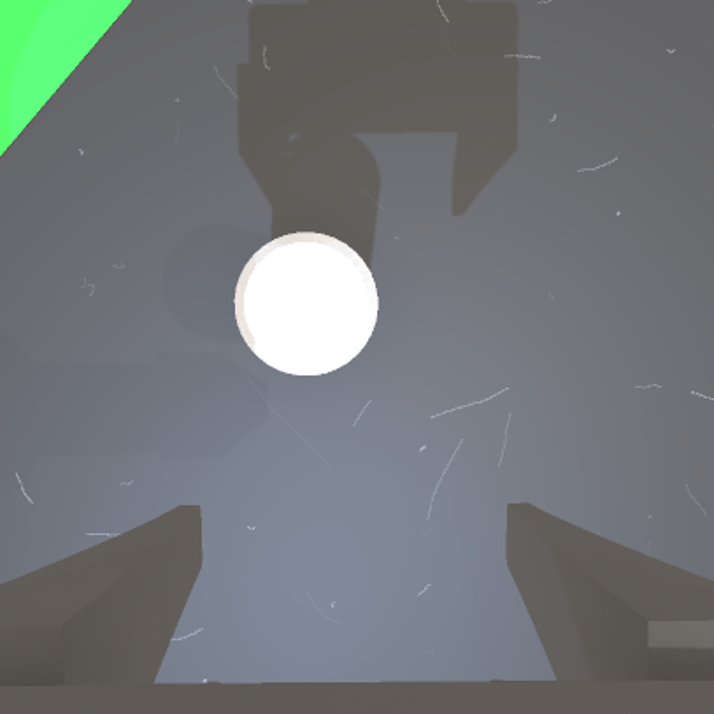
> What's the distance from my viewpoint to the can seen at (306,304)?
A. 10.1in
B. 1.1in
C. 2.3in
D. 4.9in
A.
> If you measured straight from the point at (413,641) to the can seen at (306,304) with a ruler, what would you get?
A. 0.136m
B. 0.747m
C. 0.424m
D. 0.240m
D.
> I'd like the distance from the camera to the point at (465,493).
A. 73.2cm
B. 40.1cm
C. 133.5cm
B.
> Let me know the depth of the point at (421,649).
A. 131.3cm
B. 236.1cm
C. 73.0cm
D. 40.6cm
D.
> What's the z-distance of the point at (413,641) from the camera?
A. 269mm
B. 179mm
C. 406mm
C.
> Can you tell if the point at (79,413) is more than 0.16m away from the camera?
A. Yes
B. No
A.
